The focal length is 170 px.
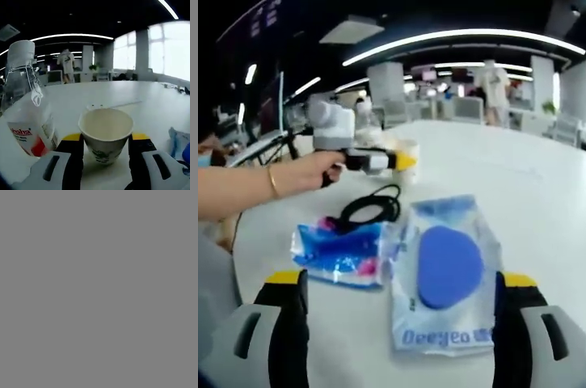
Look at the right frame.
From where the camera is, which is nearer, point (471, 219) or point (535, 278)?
point (535, 278)

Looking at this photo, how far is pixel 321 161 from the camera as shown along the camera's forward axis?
236 millimetres

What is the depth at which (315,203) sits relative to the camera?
34.5 cm

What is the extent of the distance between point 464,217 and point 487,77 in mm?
2572

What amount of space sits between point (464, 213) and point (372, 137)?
9.75 inches

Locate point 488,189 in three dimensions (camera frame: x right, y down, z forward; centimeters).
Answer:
(18.9, -0.9, 29.9)

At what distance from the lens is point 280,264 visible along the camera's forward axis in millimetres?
206

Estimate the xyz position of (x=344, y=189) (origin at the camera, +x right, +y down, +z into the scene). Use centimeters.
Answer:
(-10.7, -1.0, 37.8)

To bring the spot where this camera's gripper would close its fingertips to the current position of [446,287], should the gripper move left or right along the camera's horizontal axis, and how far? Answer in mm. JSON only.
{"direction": "right", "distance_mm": 37}

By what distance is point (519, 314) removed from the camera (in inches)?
1.86

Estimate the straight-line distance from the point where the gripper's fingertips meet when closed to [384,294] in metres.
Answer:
0.066

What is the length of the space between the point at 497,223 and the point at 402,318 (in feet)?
0.624

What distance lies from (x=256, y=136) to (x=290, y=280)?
0.937 meters

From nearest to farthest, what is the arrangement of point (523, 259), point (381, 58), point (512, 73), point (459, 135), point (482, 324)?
point (482, 324), point (523, 259), point (459, 135), point (512, 73), point (381, 58)

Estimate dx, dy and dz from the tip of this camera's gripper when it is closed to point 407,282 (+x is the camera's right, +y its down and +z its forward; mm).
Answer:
(0, 36, 38)

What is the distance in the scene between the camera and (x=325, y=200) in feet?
1.151

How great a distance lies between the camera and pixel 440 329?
10.7 centimetres

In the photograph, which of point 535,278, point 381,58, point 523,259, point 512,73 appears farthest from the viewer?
point 381,58

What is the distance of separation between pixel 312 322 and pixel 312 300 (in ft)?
0.096

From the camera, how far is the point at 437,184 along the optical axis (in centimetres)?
34.0

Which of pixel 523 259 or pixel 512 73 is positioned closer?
pixel 523 259

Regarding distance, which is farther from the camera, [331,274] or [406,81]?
[406,81]

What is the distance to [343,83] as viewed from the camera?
14.761 feet

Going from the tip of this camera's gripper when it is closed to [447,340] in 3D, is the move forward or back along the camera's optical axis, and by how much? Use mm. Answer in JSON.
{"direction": "back", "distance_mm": 33}

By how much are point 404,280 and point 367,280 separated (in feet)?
0.137

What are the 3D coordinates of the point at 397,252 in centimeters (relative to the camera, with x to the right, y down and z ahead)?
(0.6, 7.2, 20.1)

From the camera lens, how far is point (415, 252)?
0.197m
